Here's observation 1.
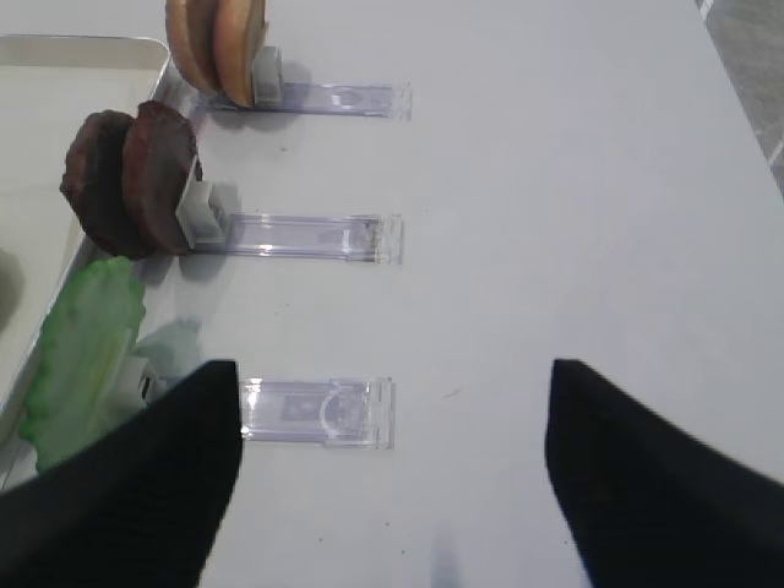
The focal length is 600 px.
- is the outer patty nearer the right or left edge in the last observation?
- Left.
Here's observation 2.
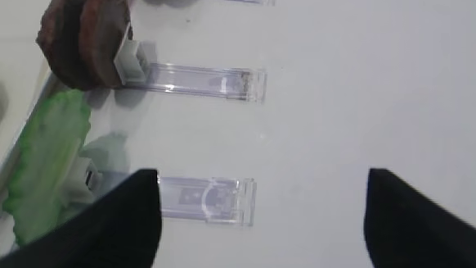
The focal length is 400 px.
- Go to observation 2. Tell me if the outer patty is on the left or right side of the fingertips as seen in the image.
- Left.
